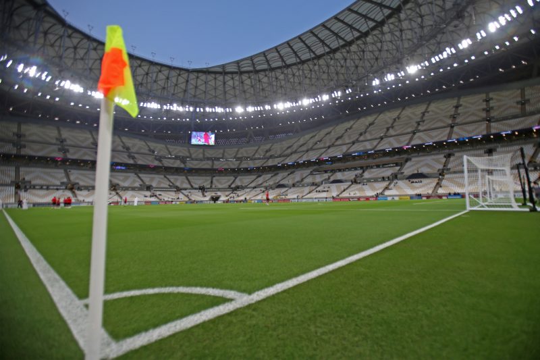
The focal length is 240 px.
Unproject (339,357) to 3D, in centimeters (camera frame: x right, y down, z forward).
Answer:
(33, 84, 111)

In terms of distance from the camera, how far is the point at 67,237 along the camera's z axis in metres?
5.51

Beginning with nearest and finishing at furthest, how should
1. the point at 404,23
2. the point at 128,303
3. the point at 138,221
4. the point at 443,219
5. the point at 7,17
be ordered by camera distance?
the point at 128,303, the point at 443,219, the point at 138,221, the point at 7,17, the point at 404,23

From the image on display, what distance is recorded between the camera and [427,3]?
23.8 m

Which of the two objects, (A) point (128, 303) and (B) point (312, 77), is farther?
(B) point (312, 77)

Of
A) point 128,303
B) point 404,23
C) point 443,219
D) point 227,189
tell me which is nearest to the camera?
point 128,303

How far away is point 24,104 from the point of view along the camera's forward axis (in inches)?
1580

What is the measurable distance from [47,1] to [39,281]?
130 ft

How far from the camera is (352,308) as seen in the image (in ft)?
5.38

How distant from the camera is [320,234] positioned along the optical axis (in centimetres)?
520

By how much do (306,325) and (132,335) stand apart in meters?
1.00

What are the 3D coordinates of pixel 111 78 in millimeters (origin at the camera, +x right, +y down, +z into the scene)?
(-861, -548, 1275)

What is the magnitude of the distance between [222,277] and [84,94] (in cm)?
5300

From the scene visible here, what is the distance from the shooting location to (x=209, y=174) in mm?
59938

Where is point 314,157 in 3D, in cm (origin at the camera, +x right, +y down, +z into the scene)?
(942, -489, 5016)

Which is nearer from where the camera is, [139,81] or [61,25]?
[61,25]

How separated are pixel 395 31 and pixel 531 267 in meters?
36.6

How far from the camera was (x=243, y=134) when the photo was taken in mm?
64875

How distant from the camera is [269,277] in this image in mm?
2369

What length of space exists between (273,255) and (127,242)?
3222mm

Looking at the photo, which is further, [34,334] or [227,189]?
[227,189]

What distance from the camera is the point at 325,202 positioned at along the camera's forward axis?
30062mm

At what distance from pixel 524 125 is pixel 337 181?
26110 millimetres
